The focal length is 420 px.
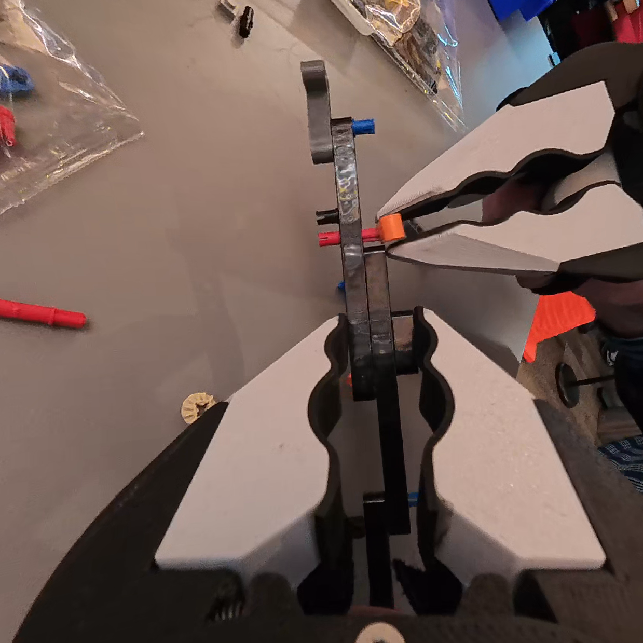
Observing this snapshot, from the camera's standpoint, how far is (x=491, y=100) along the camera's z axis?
1.407 feet

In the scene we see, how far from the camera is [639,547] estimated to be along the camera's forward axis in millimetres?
54

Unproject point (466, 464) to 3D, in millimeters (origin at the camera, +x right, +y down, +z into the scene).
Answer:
(27, 27, 72)

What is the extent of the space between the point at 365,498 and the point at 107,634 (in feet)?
0.321

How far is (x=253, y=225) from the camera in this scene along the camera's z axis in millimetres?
198

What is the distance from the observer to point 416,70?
0.323 meters

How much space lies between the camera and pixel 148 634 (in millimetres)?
54

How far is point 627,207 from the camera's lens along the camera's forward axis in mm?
150

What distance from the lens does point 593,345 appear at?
258.1 centimetres

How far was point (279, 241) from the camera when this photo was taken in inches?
8.04

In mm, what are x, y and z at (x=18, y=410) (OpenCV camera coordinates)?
(-82, 26, 129)

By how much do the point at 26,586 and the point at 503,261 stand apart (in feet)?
0.572

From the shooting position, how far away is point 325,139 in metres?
0.157

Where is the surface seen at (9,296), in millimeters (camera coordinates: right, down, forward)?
(-87, -6, 137)

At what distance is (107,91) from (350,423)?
0.526ft
